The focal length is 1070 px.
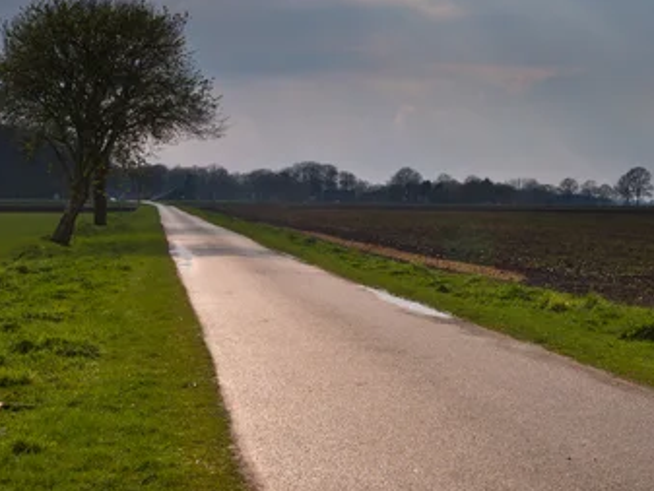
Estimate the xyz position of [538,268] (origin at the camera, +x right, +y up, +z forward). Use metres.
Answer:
(8.54, -0.96, 43.01)

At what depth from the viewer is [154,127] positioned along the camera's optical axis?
59538 millimetres

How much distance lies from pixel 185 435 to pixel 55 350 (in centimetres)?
668

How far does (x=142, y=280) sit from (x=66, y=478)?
23.4m

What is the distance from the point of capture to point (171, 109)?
59391 millimetres

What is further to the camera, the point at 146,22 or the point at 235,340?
the point at 146,22

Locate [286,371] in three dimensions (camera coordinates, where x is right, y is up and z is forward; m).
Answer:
(-0.59, -1.87, 16.24)

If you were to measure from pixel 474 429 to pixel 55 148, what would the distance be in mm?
48786

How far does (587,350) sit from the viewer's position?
730 inches

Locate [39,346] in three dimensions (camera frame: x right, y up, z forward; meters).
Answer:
(-4.65, -1.62, 18.09)

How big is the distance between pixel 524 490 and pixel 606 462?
51.3 inches

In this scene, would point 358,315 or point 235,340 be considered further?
point 358,315

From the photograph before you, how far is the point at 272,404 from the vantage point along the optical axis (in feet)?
44.8

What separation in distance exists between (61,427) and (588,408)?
612 cm

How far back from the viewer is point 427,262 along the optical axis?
4665 centimetres

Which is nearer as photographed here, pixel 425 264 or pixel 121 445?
pixel 121 445

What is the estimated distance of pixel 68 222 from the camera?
5725 cm

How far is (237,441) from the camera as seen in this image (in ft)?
38.0

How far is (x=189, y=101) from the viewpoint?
59911mm

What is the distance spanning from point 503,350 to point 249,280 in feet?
52.7

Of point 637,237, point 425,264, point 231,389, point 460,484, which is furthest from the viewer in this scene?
point 637,237

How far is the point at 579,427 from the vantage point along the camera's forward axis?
11851 millimetres

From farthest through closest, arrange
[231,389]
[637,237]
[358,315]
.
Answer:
1. [637,237]
2. [358,315]
3. [231,389]
